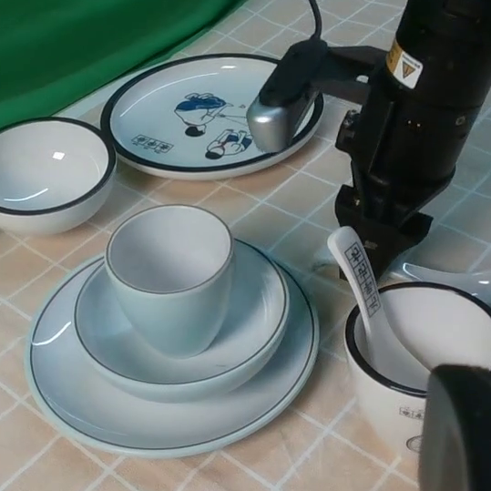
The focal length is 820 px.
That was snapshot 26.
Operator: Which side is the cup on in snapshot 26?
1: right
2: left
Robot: 2
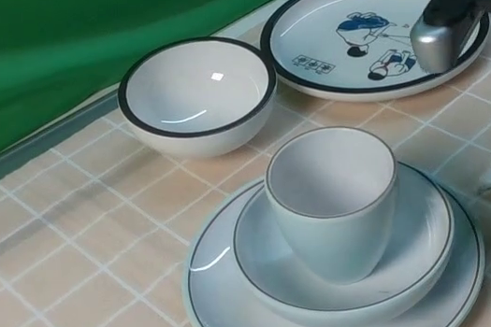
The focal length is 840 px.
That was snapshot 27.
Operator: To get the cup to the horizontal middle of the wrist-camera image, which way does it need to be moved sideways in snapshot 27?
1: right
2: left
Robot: 2
